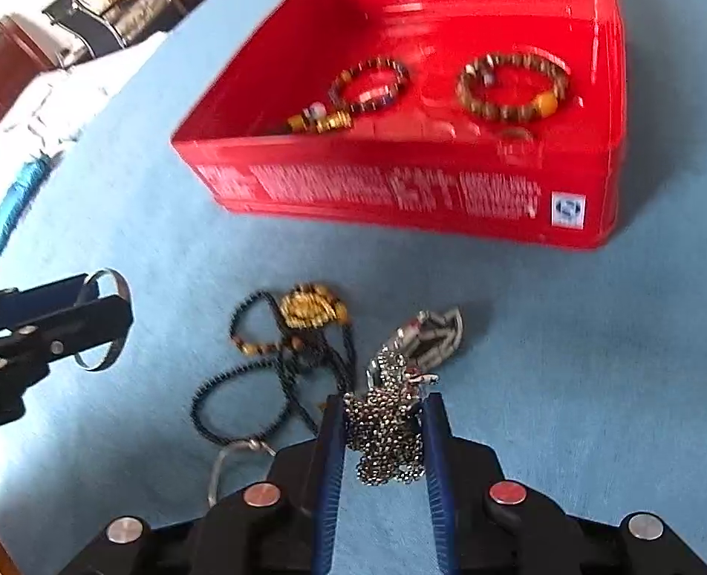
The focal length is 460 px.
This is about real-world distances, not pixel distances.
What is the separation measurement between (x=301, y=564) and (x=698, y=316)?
19.3 cm

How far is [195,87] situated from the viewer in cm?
43.3

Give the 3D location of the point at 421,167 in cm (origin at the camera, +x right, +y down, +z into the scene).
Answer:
(2.9, -5.2, 19.3)

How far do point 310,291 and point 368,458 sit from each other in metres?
0.131

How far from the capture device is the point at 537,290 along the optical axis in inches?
7.82

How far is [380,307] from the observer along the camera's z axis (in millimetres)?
224

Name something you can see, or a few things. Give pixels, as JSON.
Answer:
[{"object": "chain", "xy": [387, 439]}]

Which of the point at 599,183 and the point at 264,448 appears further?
the point at 264,448

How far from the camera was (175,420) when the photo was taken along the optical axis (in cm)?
23.1

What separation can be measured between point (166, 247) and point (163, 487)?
0.554 ft

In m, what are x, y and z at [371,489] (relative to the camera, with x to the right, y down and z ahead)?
(0.007, 0.085, 0.180)

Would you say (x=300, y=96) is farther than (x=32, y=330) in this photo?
Yes

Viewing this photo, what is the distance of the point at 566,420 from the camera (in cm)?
16.6

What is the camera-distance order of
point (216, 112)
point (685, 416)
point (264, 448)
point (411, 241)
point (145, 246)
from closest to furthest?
point (685, 416) < point (264, 448) < point (411, 241) < point (216, 112) < point (145, 246)

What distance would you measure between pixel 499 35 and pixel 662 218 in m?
0.202

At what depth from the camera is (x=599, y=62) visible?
25.7cm

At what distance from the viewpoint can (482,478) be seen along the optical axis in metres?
0.082

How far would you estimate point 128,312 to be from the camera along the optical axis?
175 millimetres
